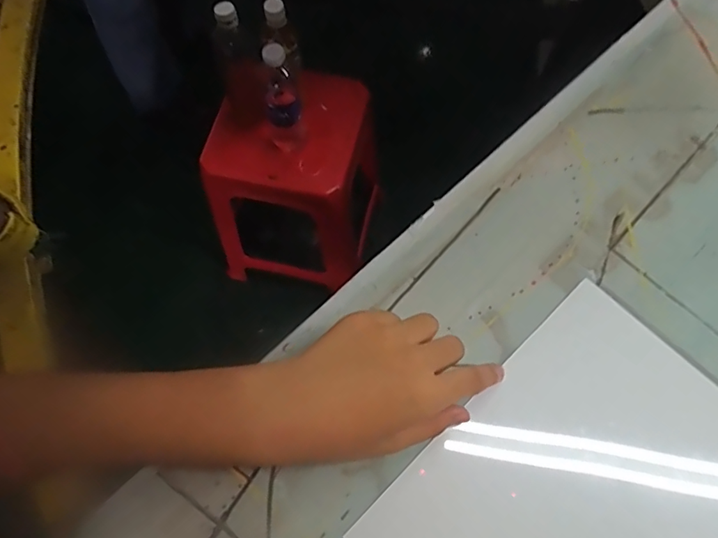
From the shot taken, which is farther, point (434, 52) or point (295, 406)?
point (434, 52)

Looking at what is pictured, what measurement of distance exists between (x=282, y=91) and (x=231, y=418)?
26.19 inches

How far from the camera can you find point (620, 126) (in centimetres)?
42.7

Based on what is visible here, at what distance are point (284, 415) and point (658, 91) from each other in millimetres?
420

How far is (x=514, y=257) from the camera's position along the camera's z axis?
38.4cm

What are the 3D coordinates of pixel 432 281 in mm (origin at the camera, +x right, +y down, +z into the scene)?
(55, 9, 378)

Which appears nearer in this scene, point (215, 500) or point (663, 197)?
point (215, 500)

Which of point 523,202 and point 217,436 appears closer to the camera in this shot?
point 217,436

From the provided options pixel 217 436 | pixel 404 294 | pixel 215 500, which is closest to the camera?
pixel 217 436

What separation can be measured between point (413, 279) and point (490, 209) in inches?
3.42

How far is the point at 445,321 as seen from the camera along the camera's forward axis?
0.366m

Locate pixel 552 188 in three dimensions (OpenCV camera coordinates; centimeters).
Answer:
(15.6, -6.5, 40.6)

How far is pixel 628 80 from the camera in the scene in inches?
17.48

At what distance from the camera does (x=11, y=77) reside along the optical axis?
605 mm

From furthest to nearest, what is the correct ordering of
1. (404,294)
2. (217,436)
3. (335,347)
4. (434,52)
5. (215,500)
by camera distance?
(434,52) > (404,294) > (215,500) > (335,347) > (217,436)

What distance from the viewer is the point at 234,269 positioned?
4.140 feet

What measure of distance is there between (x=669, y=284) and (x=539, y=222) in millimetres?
104

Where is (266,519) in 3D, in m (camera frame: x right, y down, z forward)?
(-0.058, 0.157, 0.316)

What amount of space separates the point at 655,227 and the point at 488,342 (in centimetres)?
16.7

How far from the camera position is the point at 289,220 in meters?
1.372

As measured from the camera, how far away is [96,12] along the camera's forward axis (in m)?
1.131

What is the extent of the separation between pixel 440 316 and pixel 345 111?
26.15 inches

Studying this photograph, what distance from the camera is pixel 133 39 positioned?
4.132ft
